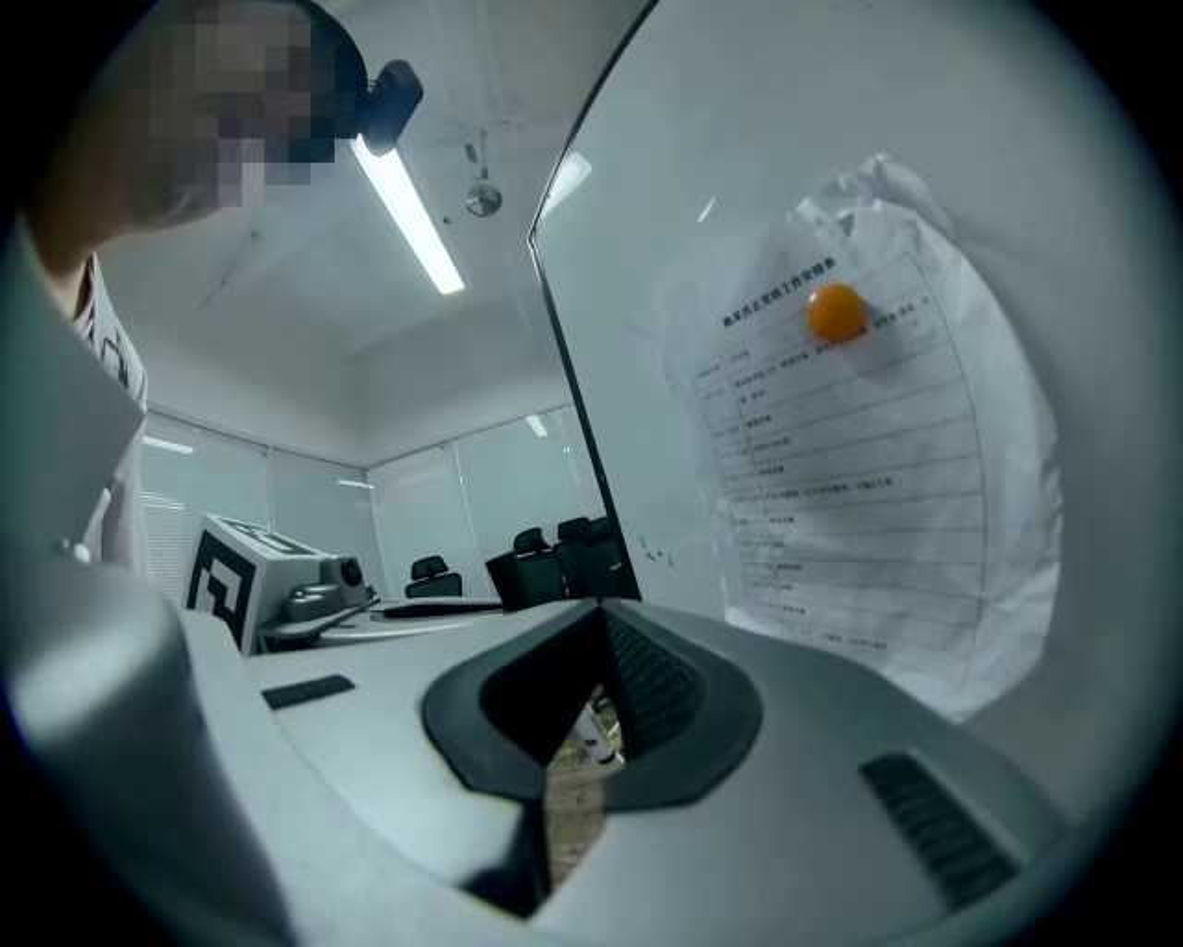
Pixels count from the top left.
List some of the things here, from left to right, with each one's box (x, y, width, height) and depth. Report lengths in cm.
black office chair: [405, 555, 57, 44]; 228.5 cm
black office chair: [514, 527, 52, 78]; 205.4 cm
black office chair: [553, 516, 37, 83]; 217.1 cm
black office chair: [580, 516, 43, 81]; 212.9 cm

